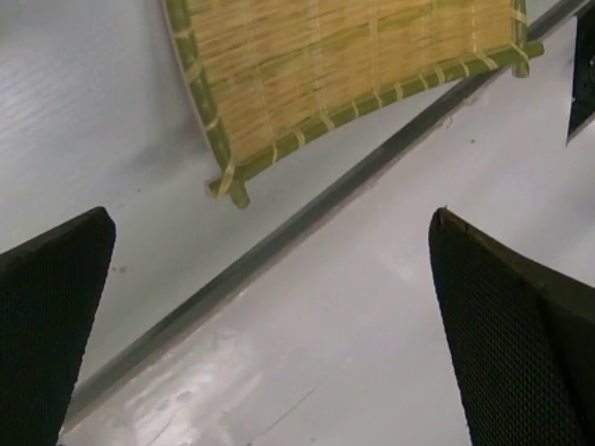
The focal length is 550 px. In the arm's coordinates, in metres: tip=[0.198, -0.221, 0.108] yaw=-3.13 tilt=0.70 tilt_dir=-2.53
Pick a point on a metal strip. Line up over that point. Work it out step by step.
Metal strip: at (266, 253)
Where the gripper would land: (136, 97)
Gap right in the image ≈ 0.061 m
Gap up in the image ≈ -0.111 m
Image right, in the arm's axes = (cos(yaw), sin(yaw)) = (cos(-3.13), sin(-3.13)) = (-1.000, -0.012)
Image up, in the arm's axes = (-sin(yaw), cos(yaw)) = (0.012, -1.000)
Move = gap right · image right + gap up · image up = 0.061 · (-1.000, -0.012) + (-0.111) · (0.012, -1.000) = (-0.062, 0.110) m
Target = tip + move = (0.198, -0.221) + (-0.062, 0.110) = (0.136, -0.111) m
Distance to move = √((-0.062)² + 0.110²) = 0.126 m
Lined up before moving (within 0.02 m)? 0.126 ≥ 0.02, so no
